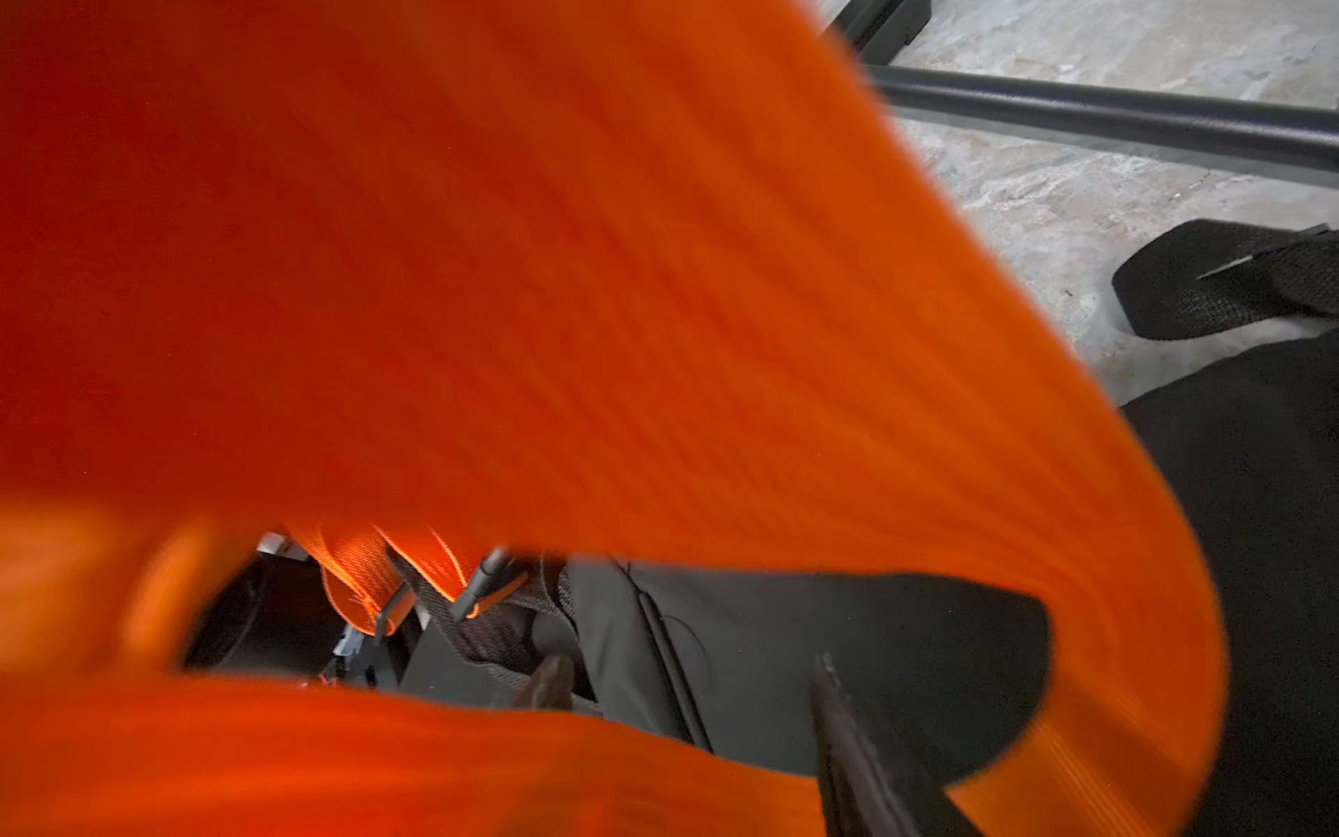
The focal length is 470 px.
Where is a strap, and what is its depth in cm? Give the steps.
Location: (1220, 274)
Endpoints: (1219, 220), (1235, 326)
Size in the image = √((1235 - 1219)² + (326 - 220)²) = 107 px
True size ≈ 4.7 cm
Depth = focal length × true size / size in the image = 470 × 4.7 / 107 = 20.6 cm
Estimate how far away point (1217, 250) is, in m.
0.195
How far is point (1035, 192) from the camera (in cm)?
25.6
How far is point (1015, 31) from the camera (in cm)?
31.6
